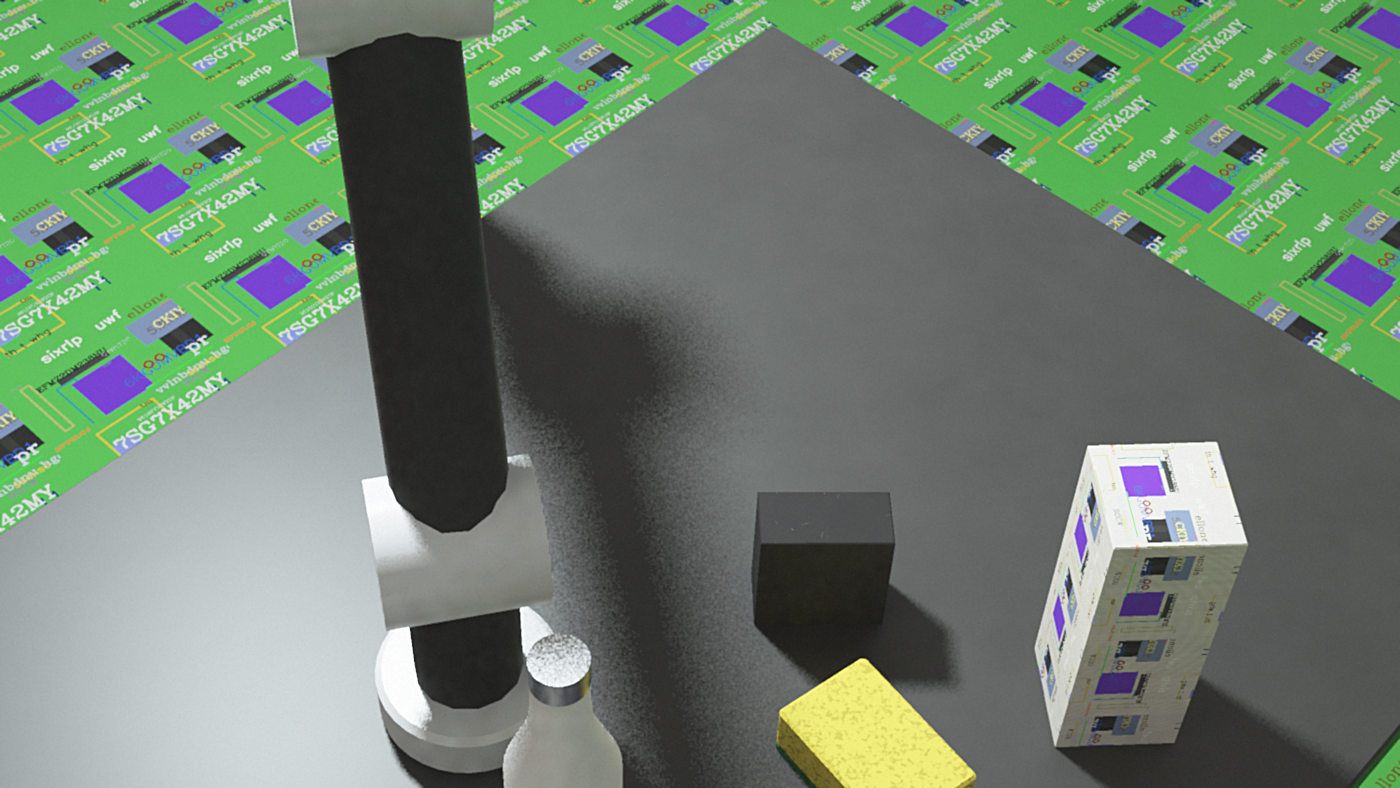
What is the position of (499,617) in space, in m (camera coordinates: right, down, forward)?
(-0.110, 0.122, 1.119)

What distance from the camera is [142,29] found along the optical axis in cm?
309.6

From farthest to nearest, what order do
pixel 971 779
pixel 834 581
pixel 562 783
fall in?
1. pixel 834 581
2. pixel 971 779
3. pixel 562 783

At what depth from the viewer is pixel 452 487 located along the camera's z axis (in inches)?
41.37

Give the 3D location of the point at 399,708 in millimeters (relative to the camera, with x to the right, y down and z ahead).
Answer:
(-172, 180, 1169)

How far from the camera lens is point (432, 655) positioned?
1.137m

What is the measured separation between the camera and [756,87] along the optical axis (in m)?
1.601

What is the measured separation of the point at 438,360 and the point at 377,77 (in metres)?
0.150

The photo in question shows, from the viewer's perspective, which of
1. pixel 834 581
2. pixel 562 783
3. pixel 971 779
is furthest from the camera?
pixel 834 581

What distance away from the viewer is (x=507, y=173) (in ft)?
9.529

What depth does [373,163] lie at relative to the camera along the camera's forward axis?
3.158 ft

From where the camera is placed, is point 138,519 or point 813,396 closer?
point 138,519

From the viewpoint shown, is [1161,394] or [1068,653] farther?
[1161,394]

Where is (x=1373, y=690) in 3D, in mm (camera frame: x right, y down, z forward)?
(408, 180, 1239)

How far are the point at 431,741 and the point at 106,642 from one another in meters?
0.225

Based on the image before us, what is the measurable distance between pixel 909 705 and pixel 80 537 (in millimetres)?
530

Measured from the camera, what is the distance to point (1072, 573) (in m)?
1.151

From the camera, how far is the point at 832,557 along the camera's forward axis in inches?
47.55

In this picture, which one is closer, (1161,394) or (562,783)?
(562,783)

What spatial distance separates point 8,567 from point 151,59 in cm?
192.0

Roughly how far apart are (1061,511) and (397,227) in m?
0.538

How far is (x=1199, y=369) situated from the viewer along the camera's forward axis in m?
1.413

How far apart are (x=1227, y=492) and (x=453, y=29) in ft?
1.563
